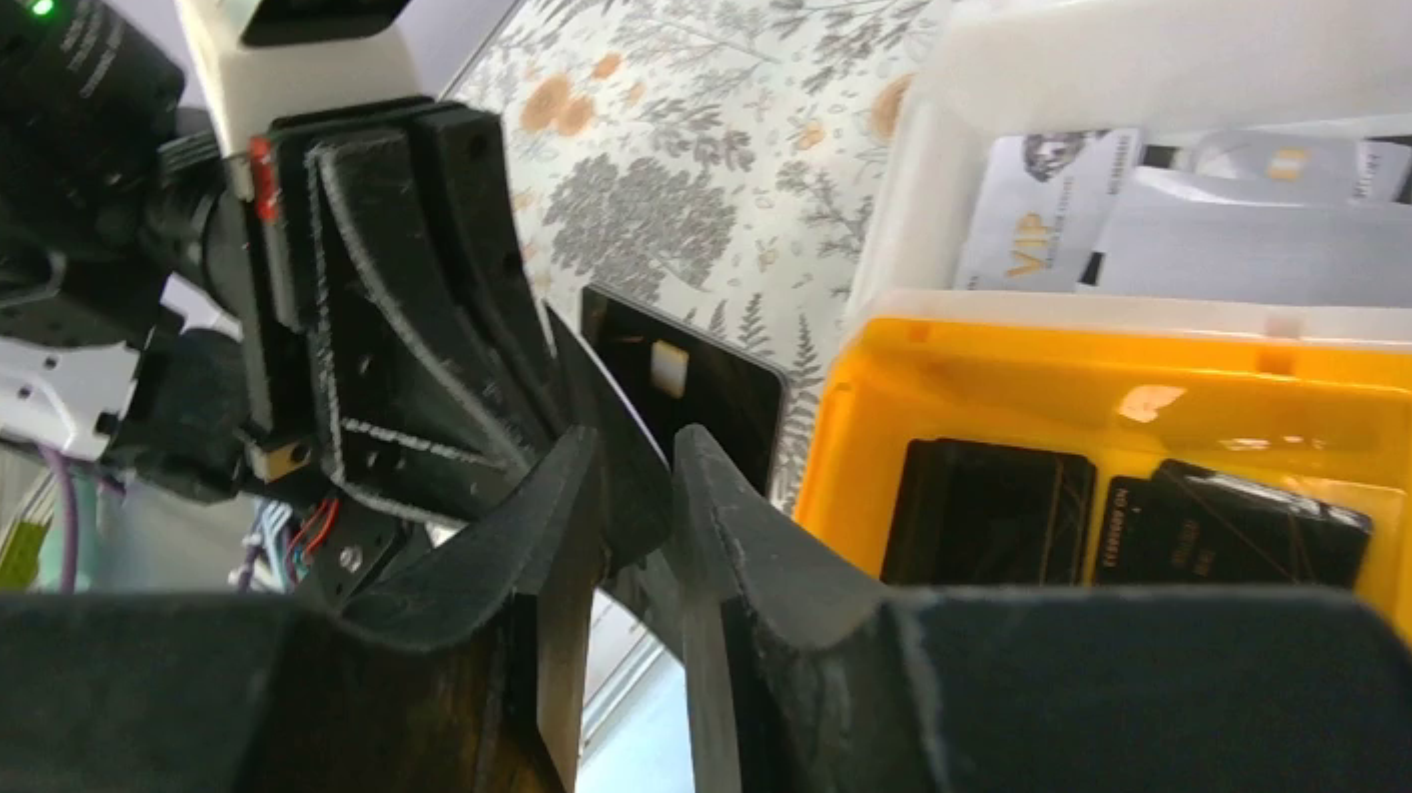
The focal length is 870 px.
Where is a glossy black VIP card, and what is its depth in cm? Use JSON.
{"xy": [994, 501], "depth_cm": 29.6}
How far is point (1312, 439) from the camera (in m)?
0.22
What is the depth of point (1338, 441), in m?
0.22
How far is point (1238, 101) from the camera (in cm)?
28.4
